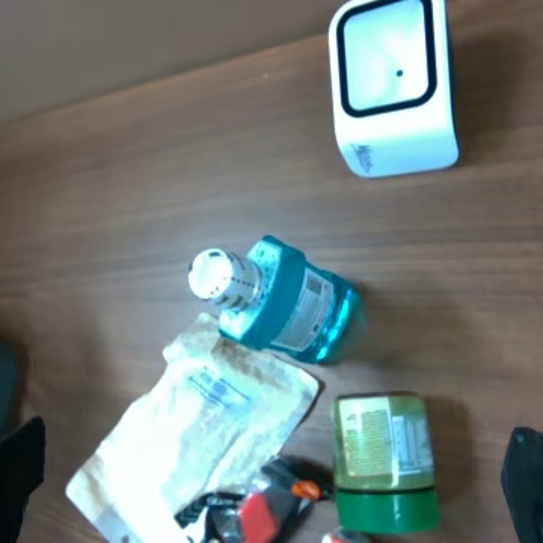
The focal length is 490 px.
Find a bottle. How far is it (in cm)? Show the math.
Position in the image: (288, 303)
Endpoints: (244, 344), (292, 248)
Span in the image = sqrt((292 - 244)^2 + (344 - 248)^2) = 107 px
Actual span: about 6.8 cm
Distance from the camera = focal length * actual span / span in the image = 490 * 6.8 / 107 = 31.1 cm
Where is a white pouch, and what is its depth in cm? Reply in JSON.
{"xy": [198, 435], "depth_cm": 42.0}
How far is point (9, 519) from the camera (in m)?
0.087
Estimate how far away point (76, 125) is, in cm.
67.8
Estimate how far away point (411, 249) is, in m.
0.400
